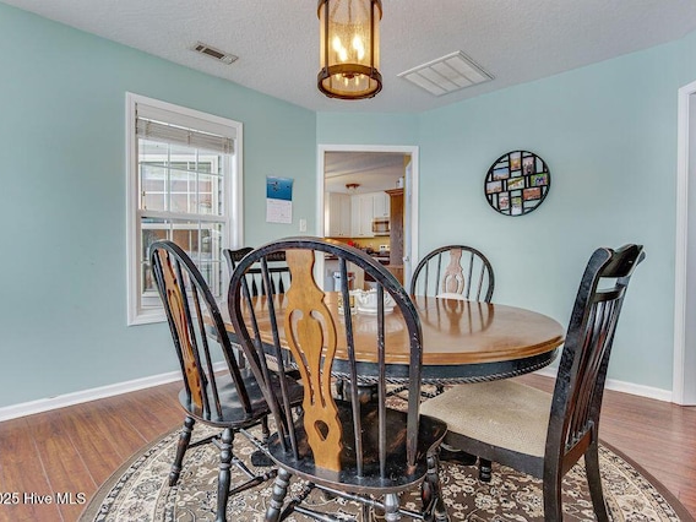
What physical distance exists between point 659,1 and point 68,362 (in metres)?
4.12

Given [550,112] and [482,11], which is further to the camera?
[550,112]

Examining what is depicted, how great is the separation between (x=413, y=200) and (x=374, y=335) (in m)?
2.95

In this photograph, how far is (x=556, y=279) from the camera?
3.06 metres

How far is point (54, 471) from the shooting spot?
5.87 feet

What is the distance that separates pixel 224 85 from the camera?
10.8 ft

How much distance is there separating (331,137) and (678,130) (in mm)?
2804

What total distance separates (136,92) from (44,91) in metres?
0.53

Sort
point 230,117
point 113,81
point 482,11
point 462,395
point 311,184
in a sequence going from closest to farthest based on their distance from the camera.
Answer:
point 462,395
point 482,11
point 113,81
point 230,117
point 311,184

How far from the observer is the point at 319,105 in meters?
3.81

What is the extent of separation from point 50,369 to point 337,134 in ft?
9.87

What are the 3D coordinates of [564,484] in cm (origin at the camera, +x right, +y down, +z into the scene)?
(92, 95, 162)

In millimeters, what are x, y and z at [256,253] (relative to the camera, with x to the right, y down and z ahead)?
(-214, -19, 929)

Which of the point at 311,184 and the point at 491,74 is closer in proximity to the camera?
the point at 491,74

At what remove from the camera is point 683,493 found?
61.1 inches

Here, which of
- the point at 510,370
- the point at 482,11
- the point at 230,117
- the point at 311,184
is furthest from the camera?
the point at 311,184

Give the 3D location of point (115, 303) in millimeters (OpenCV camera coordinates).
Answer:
(-1592, 291, 2752)

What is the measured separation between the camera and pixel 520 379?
3063mm

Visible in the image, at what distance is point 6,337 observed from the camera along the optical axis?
2352 millimetres

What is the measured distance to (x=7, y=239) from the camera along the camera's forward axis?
2.35 metres

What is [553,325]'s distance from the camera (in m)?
1.39

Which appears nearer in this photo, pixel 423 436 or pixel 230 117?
pixel 423 436

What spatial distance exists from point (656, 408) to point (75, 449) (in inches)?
132
